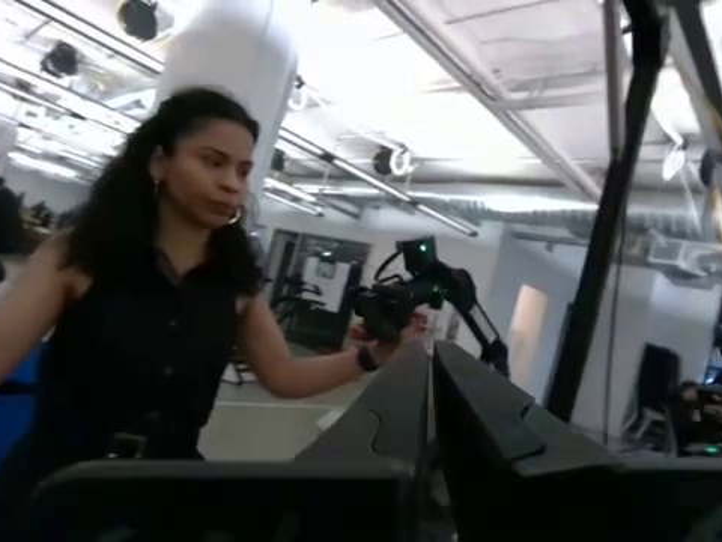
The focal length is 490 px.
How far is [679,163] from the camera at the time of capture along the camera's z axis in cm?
386.6

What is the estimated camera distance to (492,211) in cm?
530.2

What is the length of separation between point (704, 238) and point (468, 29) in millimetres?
3311

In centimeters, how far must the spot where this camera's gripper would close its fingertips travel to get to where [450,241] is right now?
558.0

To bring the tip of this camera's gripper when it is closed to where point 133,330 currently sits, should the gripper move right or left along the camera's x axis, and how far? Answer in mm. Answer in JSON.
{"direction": "left", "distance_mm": 352}

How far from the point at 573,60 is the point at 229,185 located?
299.0cm

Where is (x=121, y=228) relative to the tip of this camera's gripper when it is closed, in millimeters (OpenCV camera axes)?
(-363, -81, 619)

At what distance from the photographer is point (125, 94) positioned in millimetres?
4647

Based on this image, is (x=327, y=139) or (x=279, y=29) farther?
(x=327, y=139)

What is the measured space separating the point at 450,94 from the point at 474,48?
675mm

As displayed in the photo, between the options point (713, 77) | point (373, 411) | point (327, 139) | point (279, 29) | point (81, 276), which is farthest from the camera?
point (327, 139)

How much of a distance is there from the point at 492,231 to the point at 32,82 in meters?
4.631

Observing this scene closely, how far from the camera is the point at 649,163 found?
3987 mm

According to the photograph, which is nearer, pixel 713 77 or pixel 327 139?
pixel 713 77

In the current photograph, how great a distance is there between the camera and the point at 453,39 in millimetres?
3089

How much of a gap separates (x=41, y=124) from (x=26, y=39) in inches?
29.20

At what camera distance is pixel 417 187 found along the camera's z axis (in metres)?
5.374

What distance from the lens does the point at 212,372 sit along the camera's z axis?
0.821 m

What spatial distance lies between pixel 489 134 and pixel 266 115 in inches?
89.31

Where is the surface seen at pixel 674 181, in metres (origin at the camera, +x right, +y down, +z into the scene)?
(2.707, -0.771, 4.075)

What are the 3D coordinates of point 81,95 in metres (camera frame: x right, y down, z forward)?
(-2.506, -1.577, 4.532)

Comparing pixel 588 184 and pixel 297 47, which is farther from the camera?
pixel 588 184

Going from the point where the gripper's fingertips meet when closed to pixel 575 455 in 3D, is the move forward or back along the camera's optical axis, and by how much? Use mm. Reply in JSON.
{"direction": "back", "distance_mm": 50}

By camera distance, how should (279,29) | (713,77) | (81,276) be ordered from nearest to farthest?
(81,276)
(713,77)
(279,29)

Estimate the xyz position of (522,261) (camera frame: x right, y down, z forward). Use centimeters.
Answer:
(183.6, -10.8, 546.9)

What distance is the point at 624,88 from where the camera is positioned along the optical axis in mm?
825

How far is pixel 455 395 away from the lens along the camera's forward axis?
0.082 m
